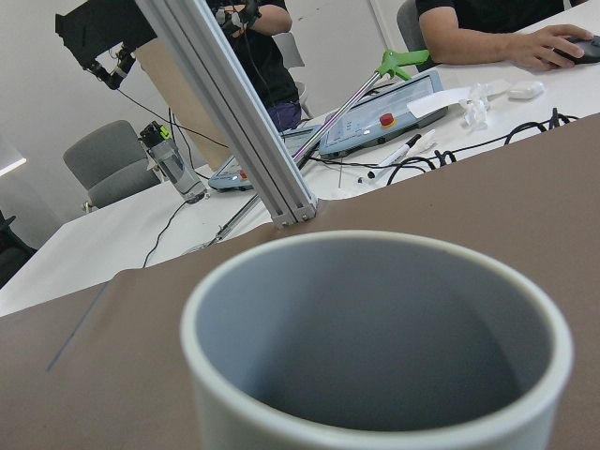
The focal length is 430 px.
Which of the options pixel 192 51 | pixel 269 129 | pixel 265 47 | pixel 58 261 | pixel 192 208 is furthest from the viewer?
pixel 265 47

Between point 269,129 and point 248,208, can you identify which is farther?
point 248,208

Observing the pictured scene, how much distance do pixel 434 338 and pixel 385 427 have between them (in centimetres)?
3.7

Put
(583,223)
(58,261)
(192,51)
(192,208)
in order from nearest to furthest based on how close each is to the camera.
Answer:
(583,223) < (192,51) < (192,208) < (58,261)

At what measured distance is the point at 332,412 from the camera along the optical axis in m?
0.145

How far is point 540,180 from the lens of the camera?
468 mm

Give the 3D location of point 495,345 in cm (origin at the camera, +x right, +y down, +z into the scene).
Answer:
(5.1, 3.2, 11.4)

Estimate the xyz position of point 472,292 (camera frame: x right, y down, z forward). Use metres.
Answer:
(0.046, 0.019, 0.117)

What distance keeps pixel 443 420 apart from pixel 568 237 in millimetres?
331

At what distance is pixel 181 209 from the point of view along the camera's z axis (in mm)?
1193

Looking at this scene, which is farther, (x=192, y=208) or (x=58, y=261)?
(x=58, y=261)

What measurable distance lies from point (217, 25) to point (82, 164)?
2.164 metres

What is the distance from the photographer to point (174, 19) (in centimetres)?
47.3

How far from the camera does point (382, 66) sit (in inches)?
41.65

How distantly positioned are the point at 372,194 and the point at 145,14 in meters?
0.350

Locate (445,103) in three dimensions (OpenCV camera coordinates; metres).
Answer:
(0.290, -0.241, 0.869)

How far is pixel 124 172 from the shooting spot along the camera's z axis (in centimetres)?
237.1

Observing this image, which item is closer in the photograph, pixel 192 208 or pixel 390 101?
pixel 390 101

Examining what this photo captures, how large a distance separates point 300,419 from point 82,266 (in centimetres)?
120.1

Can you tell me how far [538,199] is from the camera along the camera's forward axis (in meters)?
0.447

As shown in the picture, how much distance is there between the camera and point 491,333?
0.377ft

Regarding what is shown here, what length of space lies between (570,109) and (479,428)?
2.600 feet

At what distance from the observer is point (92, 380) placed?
56.3cm
